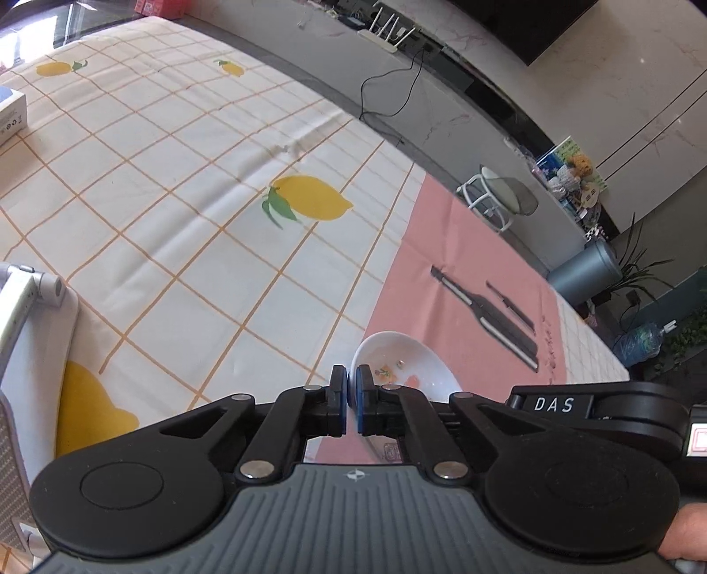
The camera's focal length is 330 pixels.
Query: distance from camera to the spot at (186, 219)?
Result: 19.3 cm
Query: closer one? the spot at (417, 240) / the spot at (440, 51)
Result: The spot at (417, 240)
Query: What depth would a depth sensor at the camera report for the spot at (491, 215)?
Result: 128.1 cm
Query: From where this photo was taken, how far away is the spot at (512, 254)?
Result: 44.1 cm
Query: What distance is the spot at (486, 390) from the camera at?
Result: 26.6 cm
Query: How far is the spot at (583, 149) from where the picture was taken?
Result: 134.1 cm
